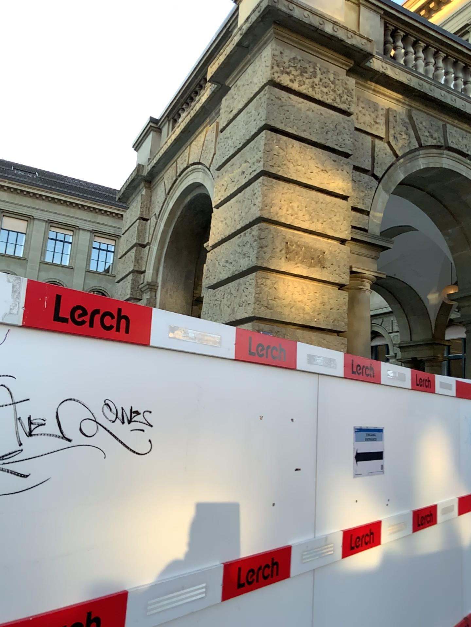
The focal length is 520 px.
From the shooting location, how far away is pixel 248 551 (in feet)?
7.77

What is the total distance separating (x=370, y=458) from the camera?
334 centimetres

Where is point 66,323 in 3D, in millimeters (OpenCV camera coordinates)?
(-554, 55, 1712)

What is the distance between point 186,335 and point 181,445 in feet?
1.45

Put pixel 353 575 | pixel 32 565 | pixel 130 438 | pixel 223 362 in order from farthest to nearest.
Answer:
pixel 353 575, pixel 223 362, pixel 130 438, pixel 32 565

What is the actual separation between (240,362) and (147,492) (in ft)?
2.38

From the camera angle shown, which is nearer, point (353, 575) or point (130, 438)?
point (130, 438)

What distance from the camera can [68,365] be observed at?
1719 mm

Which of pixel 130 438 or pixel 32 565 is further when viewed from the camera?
pixel 130 438

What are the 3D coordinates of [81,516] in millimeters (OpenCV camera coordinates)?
(-505, 692, 1711)

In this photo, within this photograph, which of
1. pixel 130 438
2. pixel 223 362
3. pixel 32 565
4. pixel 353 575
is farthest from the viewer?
pixel 353 575

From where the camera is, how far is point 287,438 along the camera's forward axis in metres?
2.64

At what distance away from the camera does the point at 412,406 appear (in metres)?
3.89

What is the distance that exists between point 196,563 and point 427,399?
8.63 ft

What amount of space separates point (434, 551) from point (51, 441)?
3563mm

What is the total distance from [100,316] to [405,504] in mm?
2880

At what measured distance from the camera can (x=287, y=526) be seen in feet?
8.55

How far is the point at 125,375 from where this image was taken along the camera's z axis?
1896 millimetres

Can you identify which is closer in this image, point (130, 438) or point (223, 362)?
point (130, 438)

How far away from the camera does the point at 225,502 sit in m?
2.26

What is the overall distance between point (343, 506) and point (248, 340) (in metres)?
1.31

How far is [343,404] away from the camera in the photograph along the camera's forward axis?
3.12 metres

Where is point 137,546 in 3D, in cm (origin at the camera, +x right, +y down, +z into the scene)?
(-35, 87, 188)
